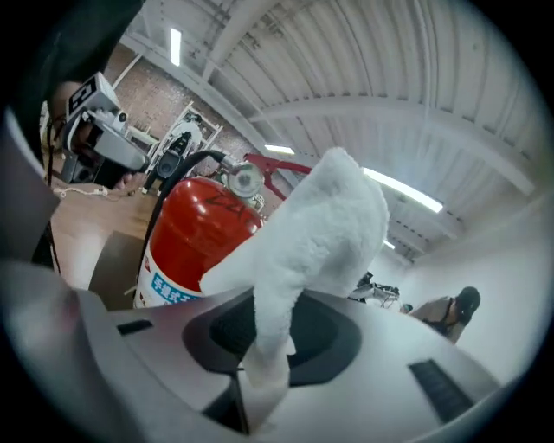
From where the picture was taken, the surface at (249, 131) is about twelve feet away.
Between the surface at (267, 114) and the surface at (205, 138), the nearer to the camera turns out to be the surface at (267, 114).
The range from the camera to the surface at (289, 128) is ten feet.
Between the surface at (314, 132) and the surface at (205, 134), the lens is nearest to the surface at (314, 132).
